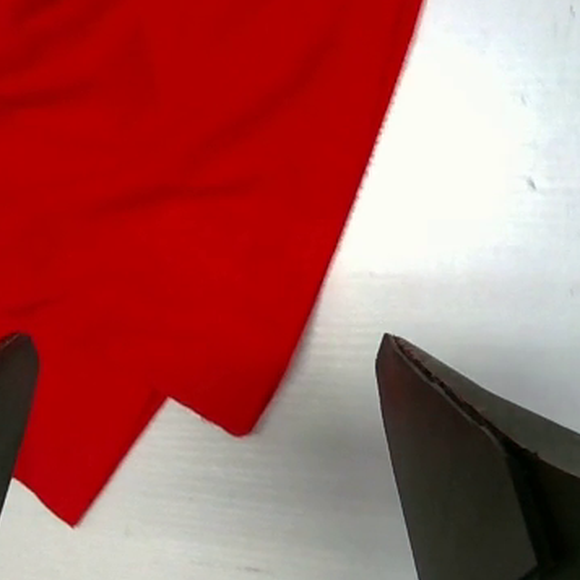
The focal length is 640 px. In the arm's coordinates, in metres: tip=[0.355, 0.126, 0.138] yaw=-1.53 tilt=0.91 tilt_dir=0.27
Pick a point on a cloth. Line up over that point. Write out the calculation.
Cloth: pixel (67, 112)
Spot straight below the gripper: (300, 317)
Gap right in the picture ≈ -0.106 m
Gap up in the picture ≈ 0.090 m
Picture right, in the arm's axes = (cos(yaw), sin(yaw)) = (cos(-1.53), sin(-1.53)) = (0.041, -0.999)
Picture up, in the arm's axes = (-sin(yaw), cos(yaw)) = (0.999, 0.041)
Move = gap right × picture right + gap up × picture up = -0.106 × (0.041, -0.999) + 0.090 × (0.999, 0.041) = (0.086, 0.110) m
Goal = tip + move = (0.355, 0.126) + (0.086, 0.110) = (0.441, 0.236) m
Distance to move = √(0.086² + 0.110²) = 0.140 m
Lined up before moving (within 0.02 m)? 0.140 ≥ 0.02, so no
